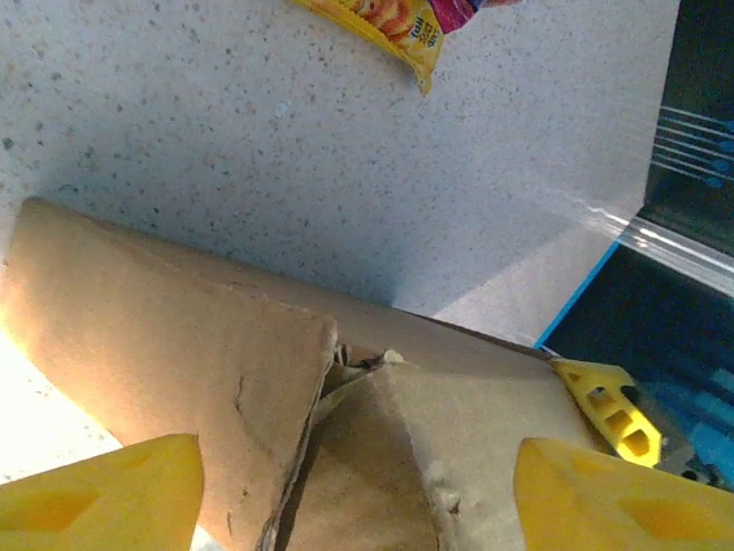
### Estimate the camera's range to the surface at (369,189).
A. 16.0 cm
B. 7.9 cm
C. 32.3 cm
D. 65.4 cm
C. 32.3 cm

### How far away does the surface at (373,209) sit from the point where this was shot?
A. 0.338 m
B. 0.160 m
A. 0.338 m

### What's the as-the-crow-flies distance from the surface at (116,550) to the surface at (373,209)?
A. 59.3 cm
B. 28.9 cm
B. 28.9 cm

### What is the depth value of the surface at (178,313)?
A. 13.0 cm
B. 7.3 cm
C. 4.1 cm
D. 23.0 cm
A. 13.0 cm

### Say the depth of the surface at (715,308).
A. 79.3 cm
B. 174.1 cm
A. 79.3 cm

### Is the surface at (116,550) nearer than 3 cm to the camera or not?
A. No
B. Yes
A. No

